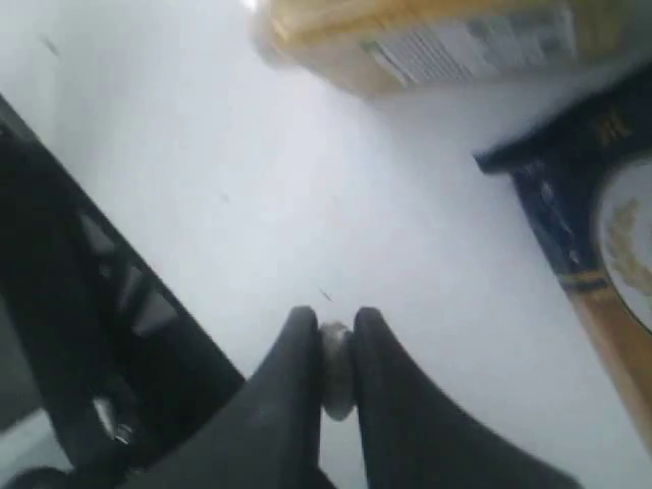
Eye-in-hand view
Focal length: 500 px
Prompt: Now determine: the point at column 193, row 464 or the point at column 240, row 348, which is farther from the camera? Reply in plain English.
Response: the point at column 240, row 348

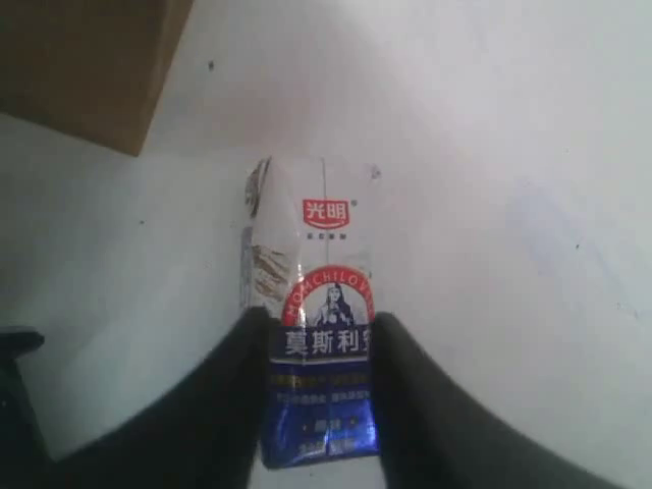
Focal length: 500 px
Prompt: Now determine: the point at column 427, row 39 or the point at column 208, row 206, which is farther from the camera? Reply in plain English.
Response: the point at column 427, row 39

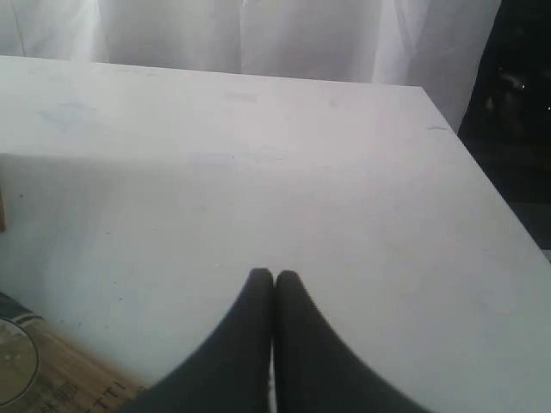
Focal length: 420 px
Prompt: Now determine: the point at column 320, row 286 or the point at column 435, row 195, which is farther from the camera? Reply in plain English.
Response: the point at column 435, row 195

